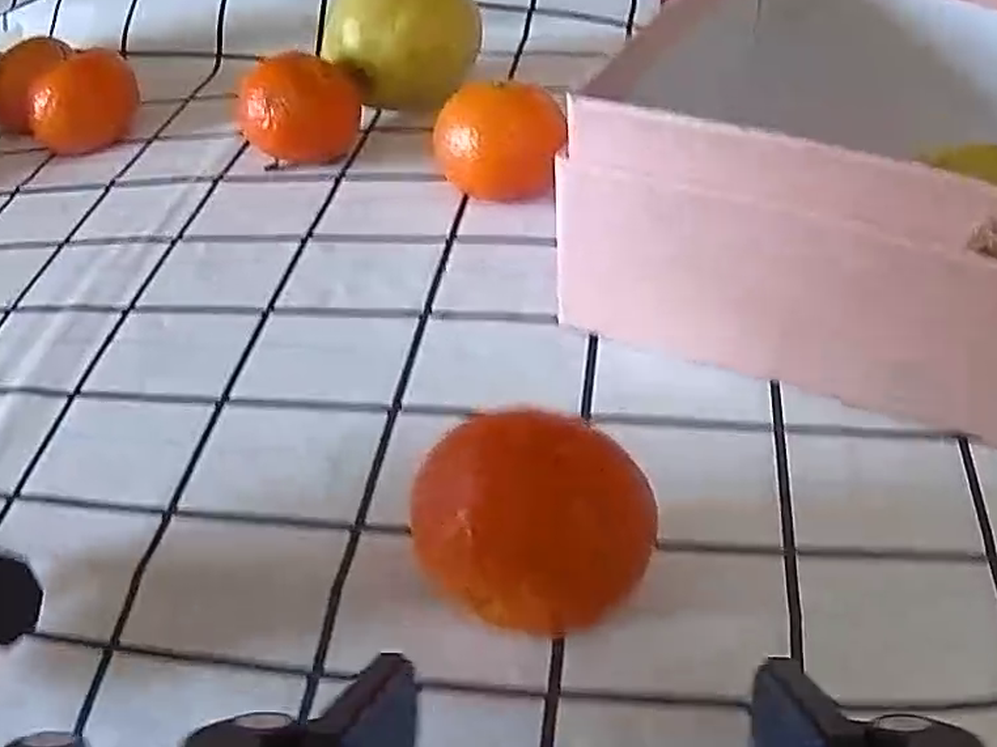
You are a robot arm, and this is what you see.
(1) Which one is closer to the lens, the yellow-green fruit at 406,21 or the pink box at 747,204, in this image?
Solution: Between the pink box at 747,204 and the yellow-green fruit at 406,21, the nearer to the camera turns out to be the pink box.
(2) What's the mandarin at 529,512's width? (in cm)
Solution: For the mandarin at 529,512, the width is 4.5 cm.
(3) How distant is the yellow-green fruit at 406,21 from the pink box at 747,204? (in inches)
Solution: A straight line from the pink box at 747,204 to the yellow-green fruit at 406,21 would be 7.0 in long.
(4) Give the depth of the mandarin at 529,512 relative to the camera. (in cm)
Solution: The distance from the camera to the mandarin at 529,512 is 16.8 cm.
